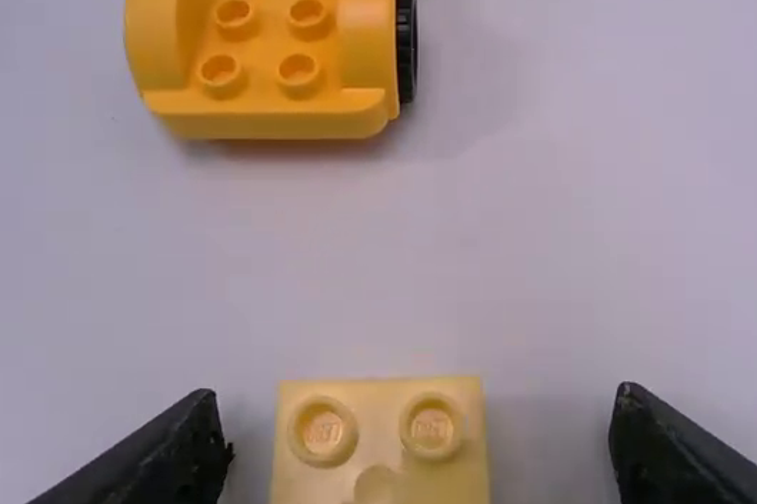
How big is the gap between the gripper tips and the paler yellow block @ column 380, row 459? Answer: 17 mm.
